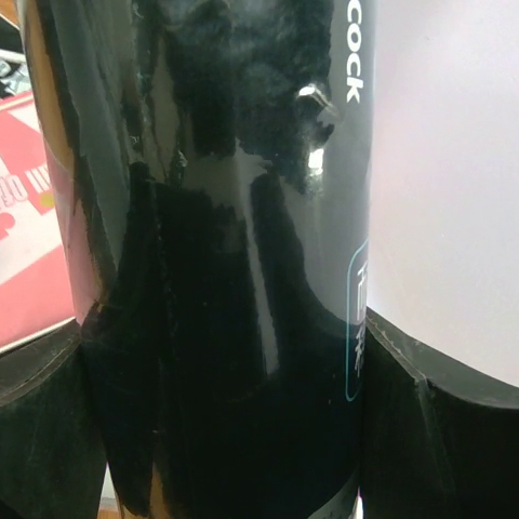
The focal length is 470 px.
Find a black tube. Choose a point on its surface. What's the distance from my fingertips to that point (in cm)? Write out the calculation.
Where the fingertips would meet: pixel (213, 313), depth ≈ 14.9 cm
Black tube: pixel (203, 94), depth ≈ 6.4 cm
Forward = object depth − fingertip depth = 6.4 − 14.9 = -8.5 cm
Right of the fingertips ≈ 0.2 cm
Down from the fingertips ≈ -4.1 cm
Straight-line distance = √(forward² + right² + down²) = √((-8.5)² + 0.2² + (-4.1)²) = 9.4 cm
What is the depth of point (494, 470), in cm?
6.1
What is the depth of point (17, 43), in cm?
37.8
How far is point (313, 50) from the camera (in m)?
0.07
